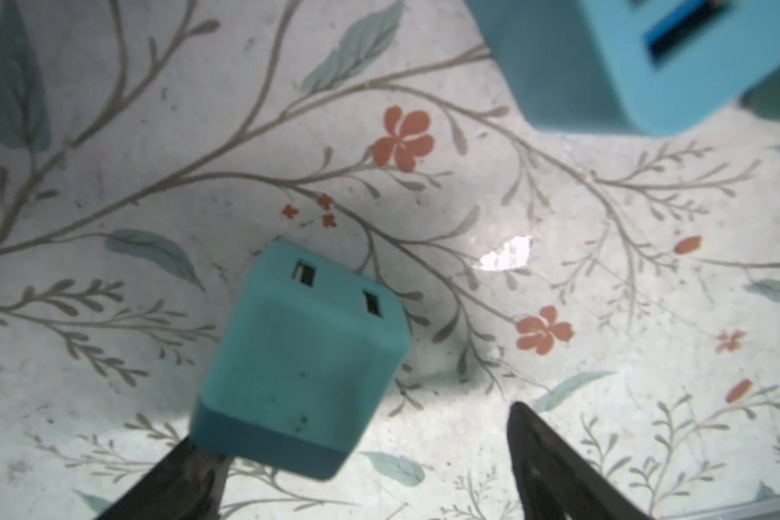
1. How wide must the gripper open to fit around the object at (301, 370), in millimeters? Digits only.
38
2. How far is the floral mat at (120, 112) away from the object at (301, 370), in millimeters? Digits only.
70
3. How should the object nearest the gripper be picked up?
Grip it gently by opposite sides.
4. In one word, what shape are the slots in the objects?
Rectangular
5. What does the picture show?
Two blue-green blocky objects with rectangular slots sit on a pale surface with a floral pattern, with dark gripper fingers at the bottom edge.
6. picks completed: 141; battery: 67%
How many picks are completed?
141 picks
